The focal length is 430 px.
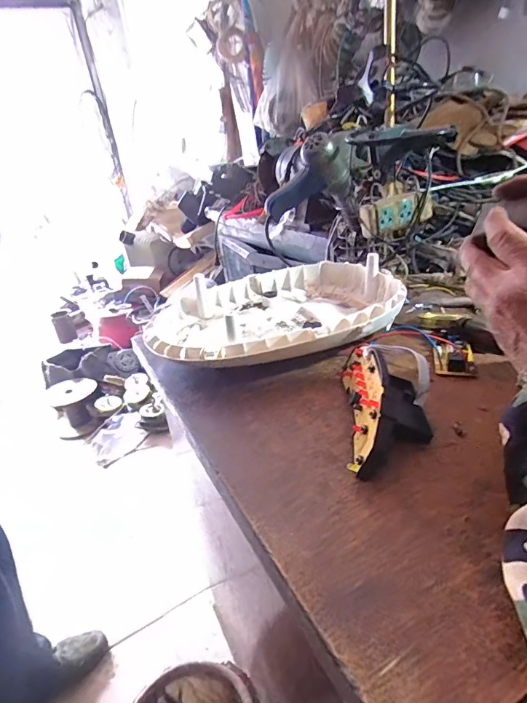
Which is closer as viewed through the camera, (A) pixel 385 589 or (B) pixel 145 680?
(A) pixel 385 589

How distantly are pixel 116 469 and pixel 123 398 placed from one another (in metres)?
0.425

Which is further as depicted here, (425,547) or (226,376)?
(226,376)

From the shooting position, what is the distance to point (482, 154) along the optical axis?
1073 mm

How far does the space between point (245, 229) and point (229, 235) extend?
17.9 centimetres

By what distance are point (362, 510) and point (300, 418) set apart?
132 millimetres

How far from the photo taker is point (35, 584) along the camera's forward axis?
4.163ft

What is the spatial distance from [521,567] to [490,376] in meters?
0.281

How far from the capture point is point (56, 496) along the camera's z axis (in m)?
1.637

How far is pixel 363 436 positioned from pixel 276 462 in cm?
8.1

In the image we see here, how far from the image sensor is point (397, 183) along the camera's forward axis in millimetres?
868

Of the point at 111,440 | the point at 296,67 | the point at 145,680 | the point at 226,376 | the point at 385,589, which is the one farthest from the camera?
the point at 296,67

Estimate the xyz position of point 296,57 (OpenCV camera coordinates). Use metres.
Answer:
(0.183, -1.624, 2.382)

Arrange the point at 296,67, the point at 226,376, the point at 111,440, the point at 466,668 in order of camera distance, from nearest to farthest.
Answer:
the point at 466,668
the point at 226,376
the point at 111,440
the point at 296,67

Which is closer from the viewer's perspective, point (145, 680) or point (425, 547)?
point (425, 547)

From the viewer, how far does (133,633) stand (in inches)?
43.49

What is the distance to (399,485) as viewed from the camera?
0.347m

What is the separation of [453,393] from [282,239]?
3.057 ft

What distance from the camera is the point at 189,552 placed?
1253 millimetres

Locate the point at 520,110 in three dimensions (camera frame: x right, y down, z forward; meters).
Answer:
(0.685, -0.644, 1.153)

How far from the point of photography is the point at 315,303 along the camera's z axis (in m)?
0.687

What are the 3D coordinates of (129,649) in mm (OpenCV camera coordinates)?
(-334, 741, 1073)

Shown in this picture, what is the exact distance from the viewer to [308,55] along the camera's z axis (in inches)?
90.03
